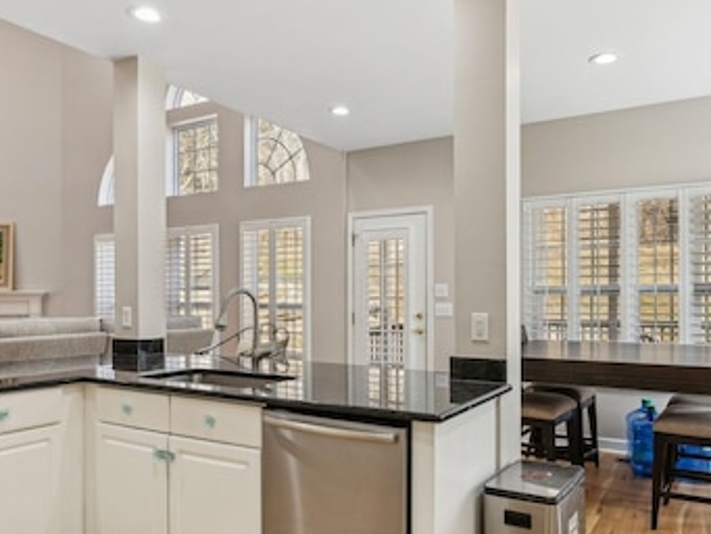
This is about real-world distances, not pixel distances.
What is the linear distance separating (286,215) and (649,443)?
3.89 m

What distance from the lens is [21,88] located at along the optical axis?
25.5 ft

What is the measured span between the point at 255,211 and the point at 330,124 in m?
1.75

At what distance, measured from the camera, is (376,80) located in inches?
155

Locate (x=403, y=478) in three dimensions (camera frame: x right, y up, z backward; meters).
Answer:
(0.14, -0.64, -1.73)

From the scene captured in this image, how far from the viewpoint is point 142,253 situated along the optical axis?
3.34 meters

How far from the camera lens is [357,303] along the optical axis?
5.70 meters

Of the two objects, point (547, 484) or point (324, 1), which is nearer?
point (547, 484)

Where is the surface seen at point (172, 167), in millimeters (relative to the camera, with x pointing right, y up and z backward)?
(-2100, 1102, -7072)

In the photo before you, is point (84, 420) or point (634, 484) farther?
point (634, 484)

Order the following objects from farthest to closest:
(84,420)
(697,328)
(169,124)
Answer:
1. (169,124)
2. (697,328)
3. (84,420)

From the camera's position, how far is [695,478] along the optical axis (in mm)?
2818

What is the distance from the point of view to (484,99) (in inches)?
92.3

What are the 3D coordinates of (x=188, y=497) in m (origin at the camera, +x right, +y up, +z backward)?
(-0.63, -0.88, -2.20)

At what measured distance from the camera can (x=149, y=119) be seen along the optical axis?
3463 mm

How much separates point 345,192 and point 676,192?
2.85 meters

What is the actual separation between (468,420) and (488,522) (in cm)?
37

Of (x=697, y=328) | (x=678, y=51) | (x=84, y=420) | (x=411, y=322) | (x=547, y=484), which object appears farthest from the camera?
(x=411, y=322)

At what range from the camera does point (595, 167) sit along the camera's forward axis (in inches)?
180

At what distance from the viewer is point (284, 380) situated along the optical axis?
248 cm

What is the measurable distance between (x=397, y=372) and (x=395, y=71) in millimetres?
2041

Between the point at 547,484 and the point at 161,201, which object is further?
the point at 161,201

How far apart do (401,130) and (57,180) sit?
16.2 ft
